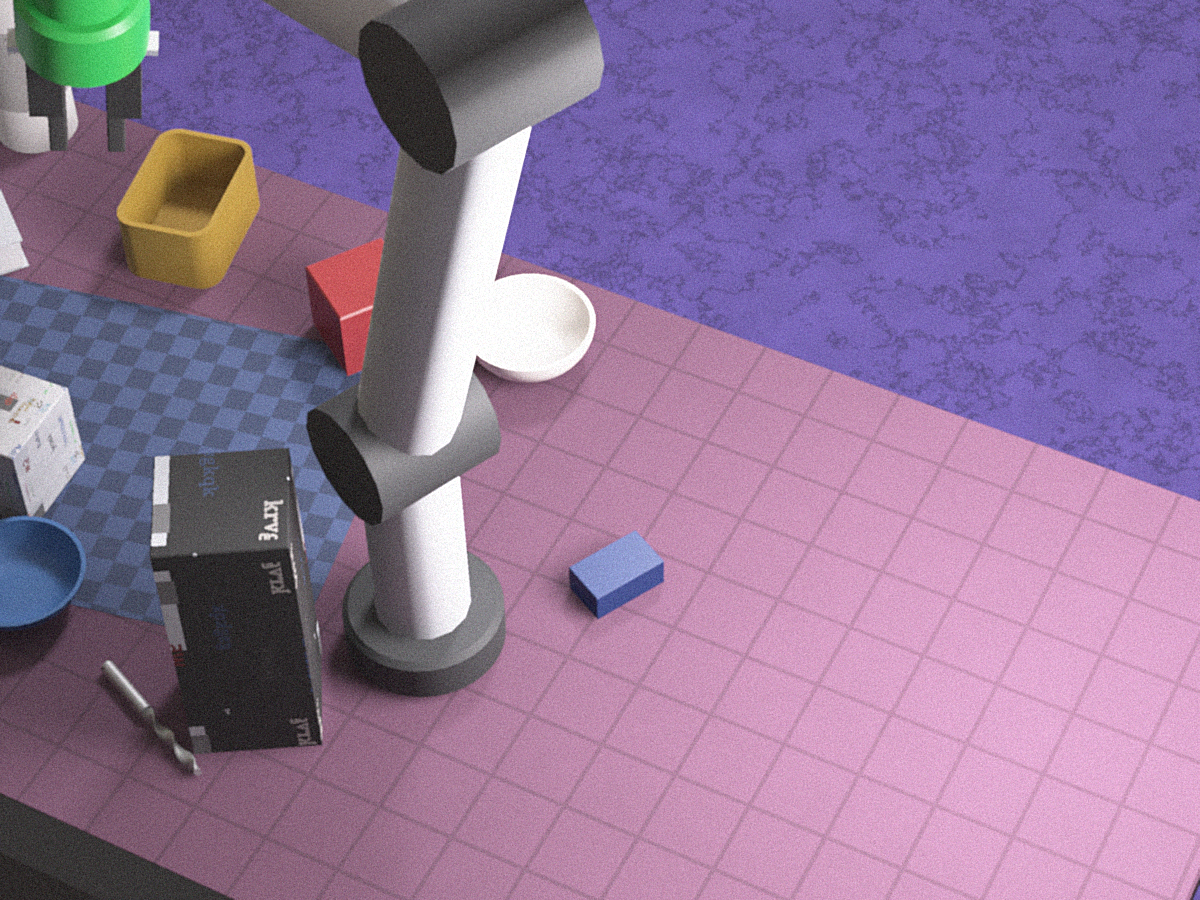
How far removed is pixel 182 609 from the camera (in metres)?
1.580

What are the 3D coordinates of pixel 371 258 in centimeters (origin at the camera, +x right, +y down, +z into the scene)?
(-15.6, -13.0, 188.3)

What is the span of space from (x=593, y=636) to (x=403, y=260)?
424mm

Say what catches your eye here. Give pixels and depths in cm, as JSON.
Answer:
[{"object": "bin", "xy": [189, 208], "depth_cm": 199.7}, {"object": "bowl", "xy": [534, 328], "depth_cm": 191.1}]

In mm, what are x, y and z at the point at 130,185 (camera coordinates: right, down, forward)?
(-330, -186, 1943)

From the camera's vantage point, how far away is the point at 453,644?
169.7cm

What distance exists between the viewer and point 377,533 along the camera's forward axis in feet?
5.354

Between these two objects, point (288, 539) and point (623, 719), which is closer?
point (288, 539)

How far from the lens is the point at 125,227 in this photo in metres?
1.922

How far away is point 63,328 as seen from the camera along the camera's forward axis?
1925 mm

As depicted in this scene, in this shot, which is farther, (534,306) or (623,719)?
(534,306)

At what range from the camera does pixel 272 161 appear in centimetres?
332.3

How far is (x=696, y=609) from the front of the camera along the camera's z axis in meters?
1.755

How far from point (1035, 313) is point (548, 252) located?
0.564 m

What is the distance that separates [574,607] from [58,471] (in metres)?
0.355

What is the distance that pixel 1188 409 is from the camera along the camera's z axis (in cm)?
303.6

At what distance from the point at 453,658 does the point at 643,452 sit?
22.9cm

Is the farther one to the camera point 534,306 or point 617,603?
point 534,306
